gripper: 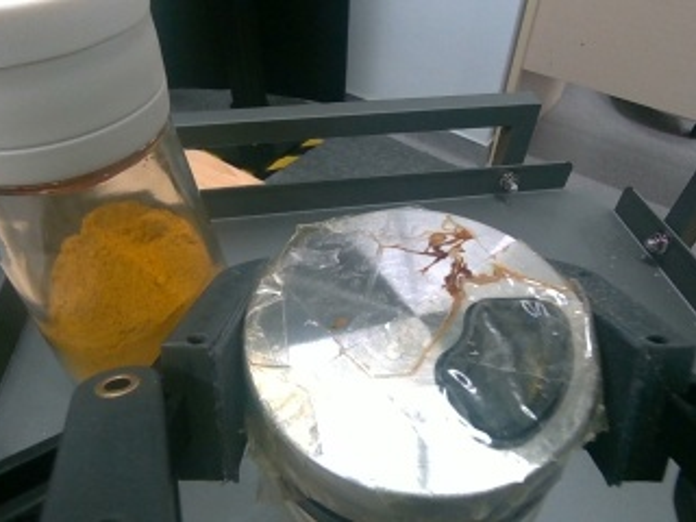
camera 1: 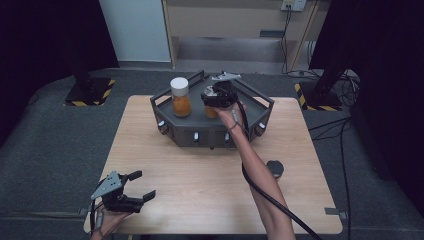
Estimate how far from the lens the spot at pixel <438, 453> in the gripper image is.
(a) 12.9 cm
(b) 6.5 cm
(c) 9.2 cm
b
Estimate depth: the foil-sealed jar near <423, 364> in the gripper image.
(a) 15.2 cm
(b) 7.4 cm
b
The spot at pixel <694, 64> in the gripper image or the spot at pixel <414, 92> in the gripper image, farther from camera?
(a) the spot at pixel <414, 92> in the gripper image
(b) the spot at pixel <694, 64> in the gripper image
a
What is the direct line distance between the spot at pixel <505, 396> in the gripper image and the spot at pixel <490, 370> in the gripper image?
0.4 cm
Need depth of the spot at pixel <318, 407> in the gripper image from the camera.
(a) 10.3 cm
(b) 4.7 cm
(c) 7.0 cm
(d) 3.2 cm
c
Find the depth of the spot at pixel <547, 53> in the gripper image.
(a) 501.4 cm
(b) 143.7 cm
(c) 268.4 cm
b
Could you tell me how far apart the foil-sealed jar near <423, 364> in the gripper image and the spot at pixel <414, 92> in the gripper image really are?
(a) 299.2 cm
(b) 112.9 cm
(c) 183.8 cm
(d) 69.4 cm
c
